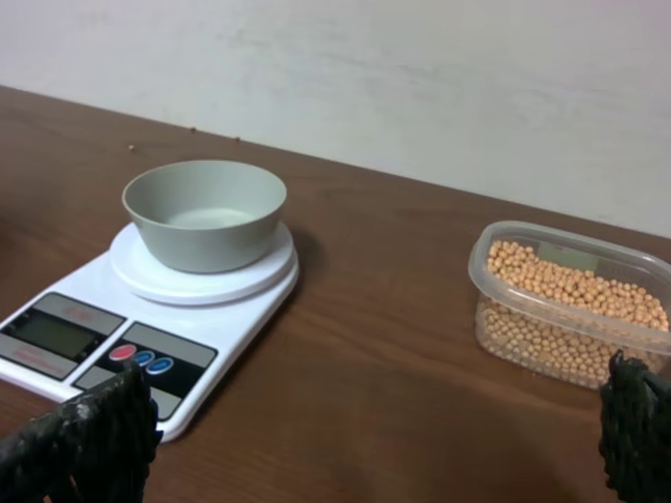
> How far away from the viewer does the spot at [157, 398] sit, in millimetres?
270mm
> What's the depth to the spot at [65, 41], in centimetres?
72.5cm
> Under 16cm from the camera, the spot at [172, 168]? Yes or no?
no
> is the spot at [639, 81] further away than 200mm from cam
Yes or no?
yes
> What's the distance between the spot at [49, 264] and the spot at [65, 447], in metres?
0.385m
